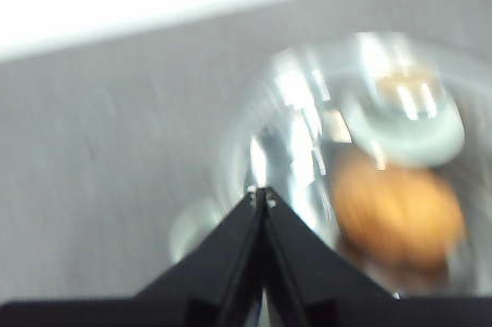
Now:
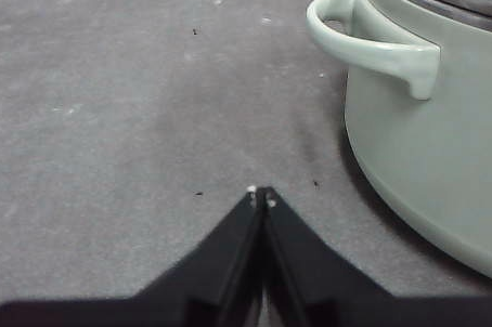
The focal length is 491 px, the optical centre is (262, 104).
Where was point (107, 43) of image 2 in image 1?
[3, 172]
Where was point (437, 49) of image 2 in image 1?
hidden
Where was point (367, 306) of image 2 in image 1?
on the gripper
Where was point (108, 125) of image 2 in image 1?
[18, 280]
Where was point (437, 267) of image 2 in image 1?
out of view
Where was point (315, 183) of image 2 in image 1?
hidden
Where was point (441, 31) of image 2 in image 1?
hidden
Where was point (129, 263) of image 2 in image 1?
out of view
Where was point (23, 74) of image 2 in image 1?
out of view
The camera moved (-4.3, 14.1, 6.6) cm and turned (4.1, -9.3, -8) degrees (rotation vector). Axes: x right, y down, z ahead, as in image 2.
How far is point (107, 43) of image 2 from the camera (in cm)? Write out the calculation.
Match in image 1: (3, 172)
Lens distortion: small
Corrected for the turn = (3, 172) rotated by (-4.1, 9.3, 8) degrees = (87, 173)
Disparity in y = 173 − 43 = 130 px
Pixels from centre = 173 − 104 = 69 px
Depth = (focal length × move down − pixels from centre × move ahead) ÷ disparity = (491 × 14.1 − 69 × 6.6) ÷ 130 = (6923.1 − 455.4) ÷ 130 = 6467.7 ÷ 130 = 49.8 cm
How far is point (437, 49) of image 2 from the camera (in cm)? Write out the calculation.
Match in image 1: hidden, so can't triangulate
Depth by eye ≈ 19.0 cm
